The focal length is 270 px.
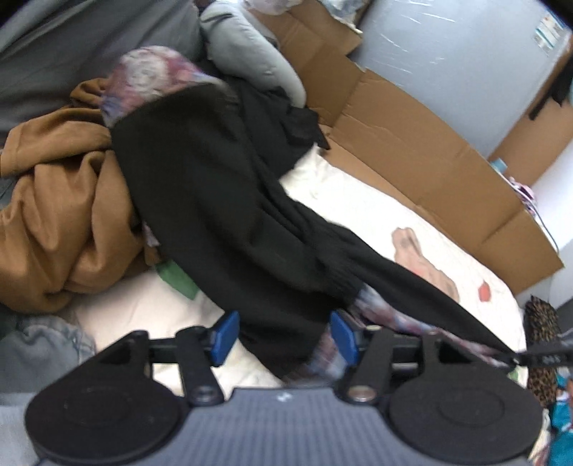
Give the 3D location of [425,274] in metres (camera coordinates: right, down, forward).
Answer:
(0.252, 0.033, 0.427)

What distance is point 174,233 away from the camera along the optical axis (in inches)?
8.03

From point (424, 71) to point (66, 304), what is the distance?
74.6 cm

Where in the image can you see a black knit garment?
[222,200]

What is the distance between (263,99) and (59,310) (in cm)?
39.0

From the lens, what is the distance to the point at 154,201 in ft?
0.633

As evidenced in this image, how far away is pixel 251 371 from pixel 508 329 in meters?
0.626

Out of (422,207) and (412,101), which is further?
(422,207)

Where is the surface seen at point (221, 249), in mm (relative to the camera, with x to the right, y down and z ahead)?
(-53, -5, 216)

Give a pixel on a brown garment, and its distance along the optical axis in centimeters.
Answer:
[61, 200], 14.9 centimeters

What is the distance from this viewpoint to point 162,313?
0.764 feet

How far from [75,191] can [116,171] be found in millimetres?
42

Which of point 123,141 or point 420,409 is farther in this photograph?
point 123,141

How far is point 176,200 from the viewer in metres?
0.200

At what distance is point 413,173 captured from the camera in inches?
22.69

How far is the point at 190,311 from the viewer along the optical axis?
24.6 cm

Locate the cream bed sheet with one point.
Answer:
[376, 204]

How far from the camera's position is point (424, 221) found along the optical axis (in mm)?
543

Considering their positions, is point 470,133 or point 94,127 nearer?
point 94,127

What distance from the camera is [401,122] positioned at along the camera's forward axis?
518 mm
